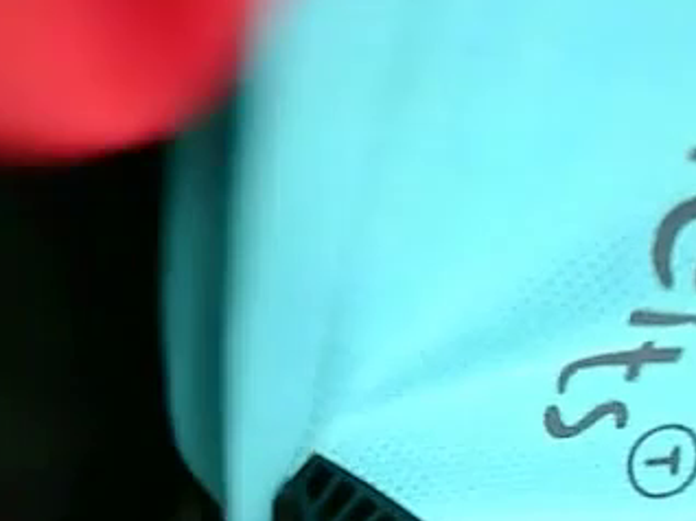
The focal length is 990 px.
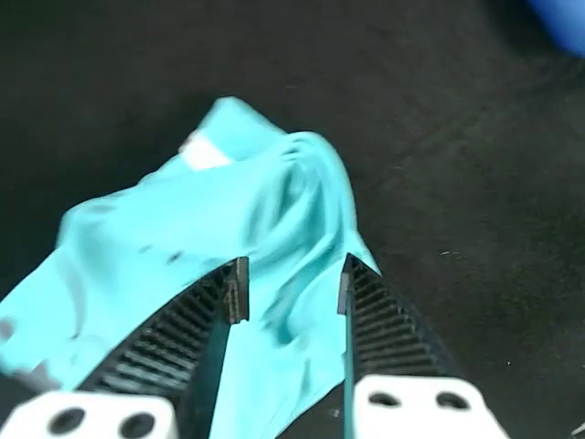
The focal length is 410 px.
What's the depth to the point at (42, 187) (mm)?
Approximately 193 millimetres
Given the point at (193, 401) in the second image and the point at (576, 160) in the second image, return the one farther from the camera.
The point at (576, 160) in the second image
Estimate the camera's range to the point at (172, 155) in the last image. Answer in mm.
Approximately 188 millimetres
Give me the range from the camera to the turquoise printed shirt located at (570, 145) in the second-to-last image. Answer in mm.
Approximately 131 millimetres
